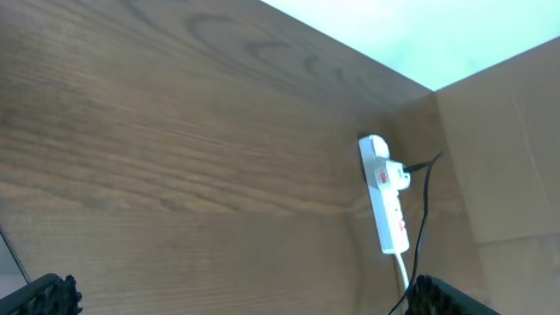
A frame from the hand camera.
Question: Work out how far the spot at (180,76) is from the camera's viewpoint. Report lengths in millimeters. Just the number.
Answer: 462

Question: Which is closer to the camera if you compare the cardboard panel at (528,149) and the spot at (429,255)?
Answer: spot at (429,255)

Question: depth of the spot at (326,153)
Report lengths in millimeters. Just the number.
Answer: 645

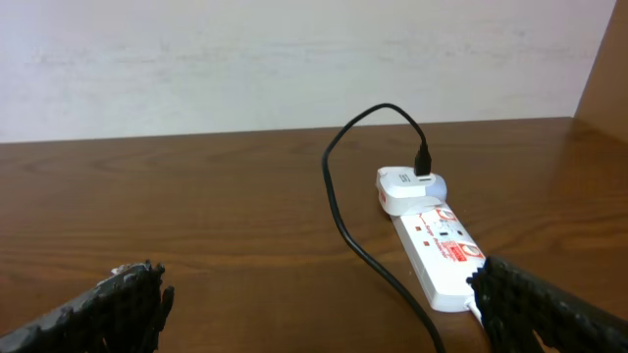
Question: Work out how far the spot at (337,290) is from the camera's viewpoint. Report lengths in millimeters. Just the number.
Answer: 290

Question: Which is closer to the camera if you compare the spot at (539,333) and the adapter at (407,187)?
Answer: spot at (539,333)

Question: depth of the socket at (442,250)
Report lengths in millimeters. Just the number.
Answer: 296

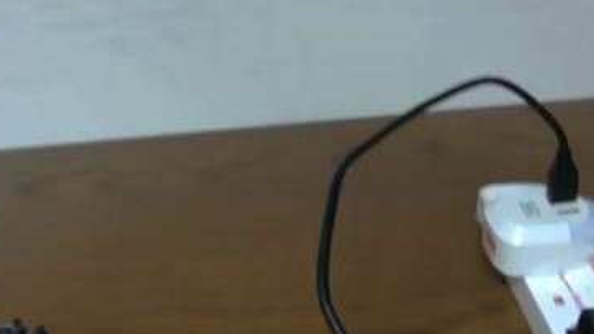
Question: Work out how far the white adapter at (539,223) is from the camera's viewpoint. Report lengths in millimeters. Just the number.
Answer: 312

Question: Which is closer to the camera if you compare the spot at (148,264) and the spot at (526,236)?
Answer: spot at (526,236)

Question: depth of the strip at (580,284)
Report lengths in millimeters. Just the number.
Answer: 309

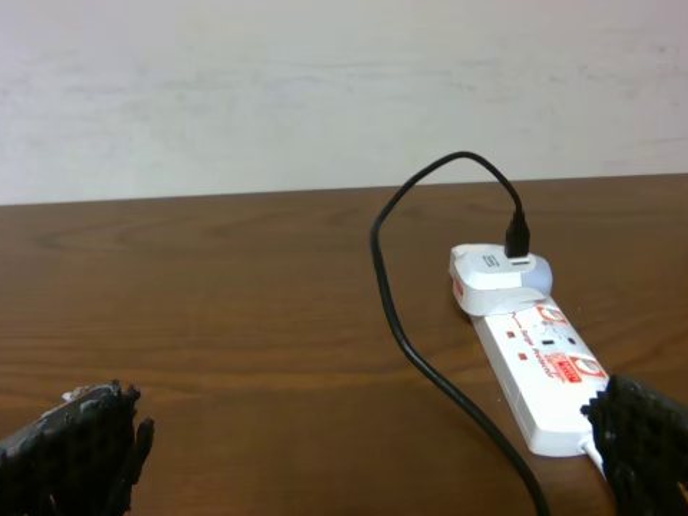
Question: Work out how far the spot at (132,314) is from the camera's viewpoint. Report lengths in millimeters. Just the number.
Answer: 398

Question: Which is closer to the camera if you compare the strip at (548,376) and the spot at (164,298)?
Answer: strip at (548,376)

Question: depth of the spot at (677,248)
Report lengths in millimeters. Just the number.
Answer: 456

